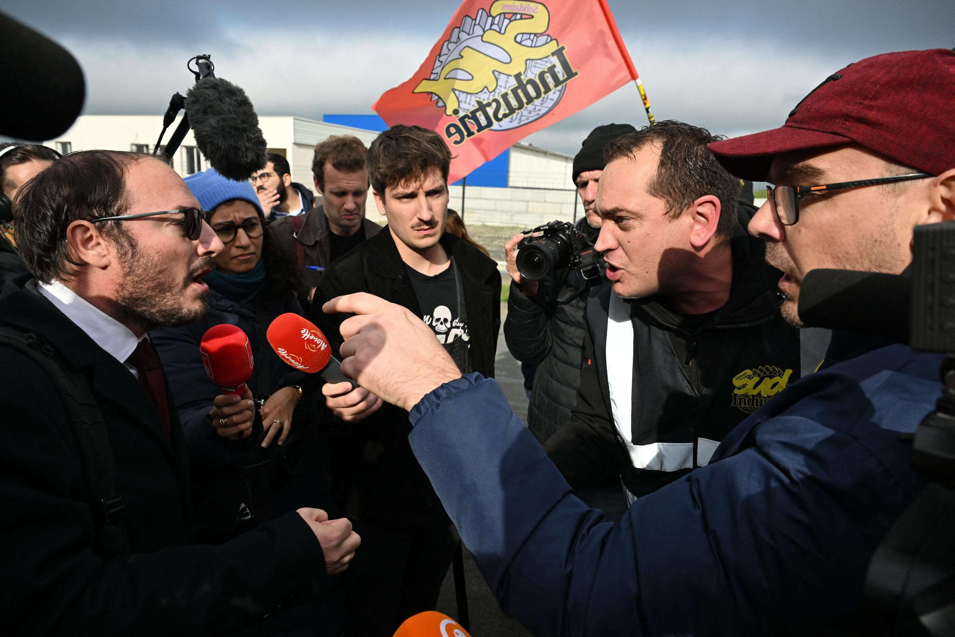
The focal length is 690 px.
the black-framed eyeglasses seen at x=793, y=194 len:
15.1 cm.
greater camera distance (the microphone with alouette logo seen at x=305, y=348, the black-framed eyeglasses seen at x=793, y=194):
The microphone with alouette logo.
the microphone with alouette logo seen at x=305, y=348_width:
6.4 cm.
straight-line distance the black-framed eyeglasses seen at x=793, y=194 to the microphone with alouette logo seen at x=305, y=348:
64.5 cm.
